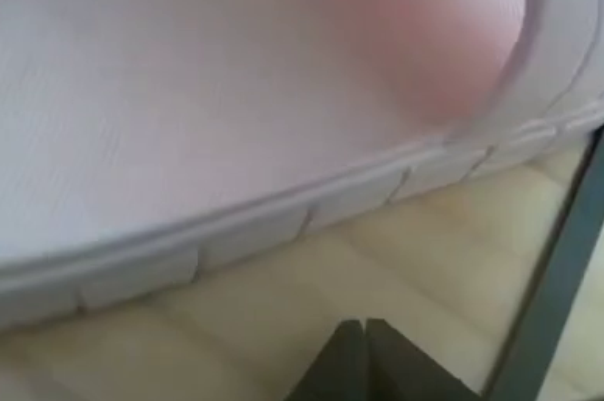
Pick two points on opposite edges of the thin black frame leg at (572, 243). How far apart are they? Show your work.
Real span ≈ 1.1 cm
Endpoints: (550, 234), (591, 251)
Apparent span = √((591 - 550)² + (251 - 234)²) = 44 px
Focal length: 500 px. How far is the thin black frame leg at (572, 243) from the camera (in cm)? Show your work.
Depth = focal length · real span / apparent span = 500 · 1.1 / 44 = 12.5 cm
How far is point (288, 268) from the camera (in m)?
0.114
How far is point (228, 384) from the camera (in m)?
0.103
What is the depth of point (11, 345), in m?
0.099
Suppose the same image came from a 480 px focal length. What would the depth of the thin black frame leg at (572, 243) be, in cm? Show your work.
Depth = focal length · real span / apparent span = 480 · 1.1 / 44 = 12.0 cm
